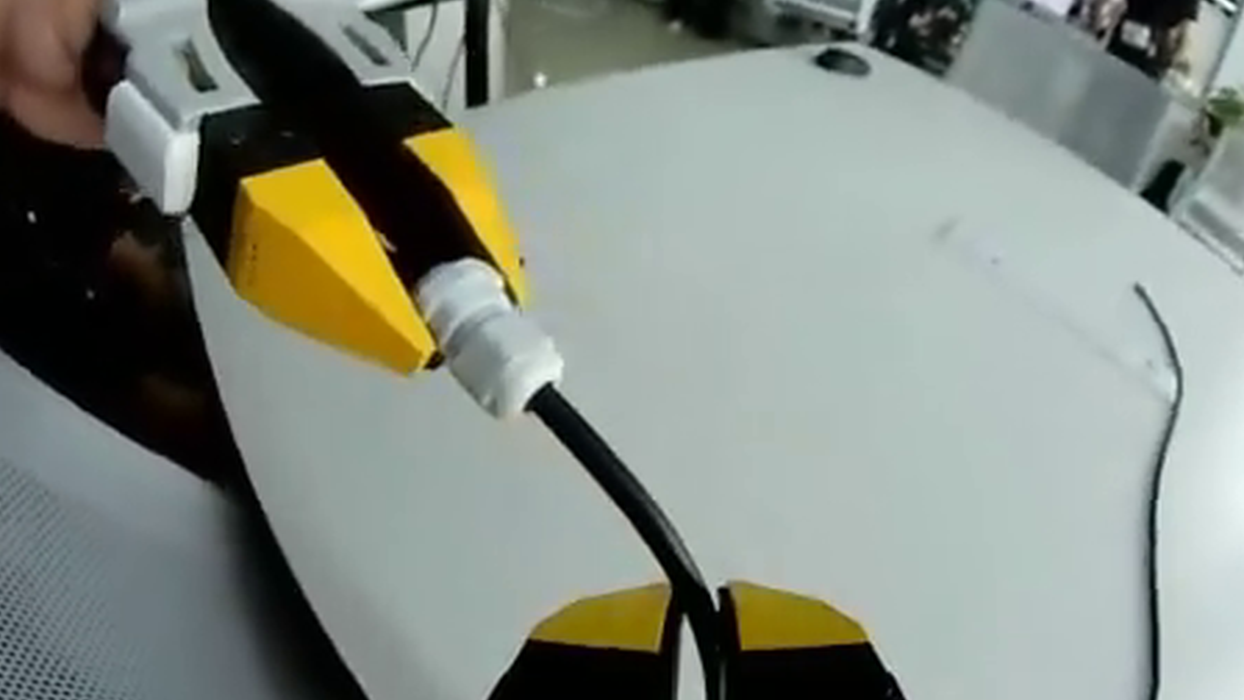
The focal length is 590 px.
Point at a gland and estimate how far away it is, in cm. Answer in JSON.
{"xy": [492, 354], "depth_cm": 10.4}
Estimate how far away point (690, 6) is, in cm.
334.9
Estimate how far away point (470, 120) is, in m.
0.578
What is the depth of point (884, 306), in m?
0.443
